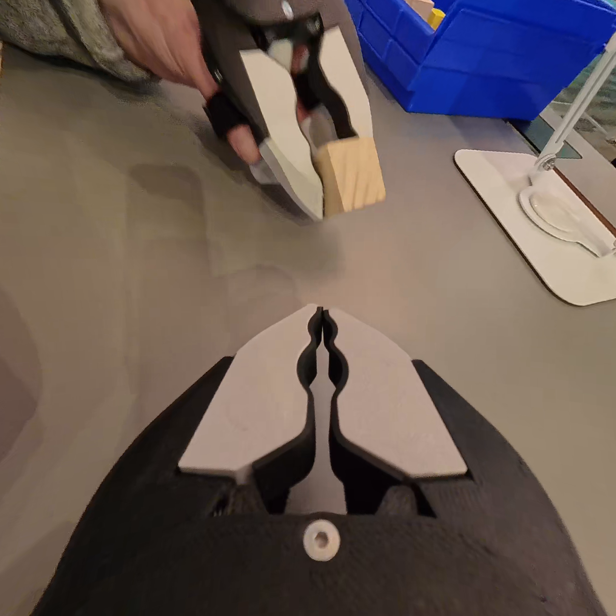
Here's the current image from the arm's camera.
**Estimate the distance from the camera to the surface at (594, 384). I need it in meters. Number only.**
0.227

**For the surface at (546, 387) and the surface at (219, 142), which is farther from the camera?**
surface at (219, 142)

**Estimate, in the real 3D scene, the distance from the surface at (254, 478) to the surface at (481, 450). I need it in meters. Number only.**
0.051

**I'm trying to figure out how much farther back the surface at (504, 343) is than the surface at (106, 462). Any idea (meters)? Number only.**
0.092

**How far off is the surface at (219, 142) from the surface at (594, 384) (meters)? Number only.**
0.368

**What's the range from the camera to the surface at (481, 450) (meters)? Number only.**
0.065

**How far from the camera would you say the surface at (254, 478) is (meters)? Number only.**
0.063

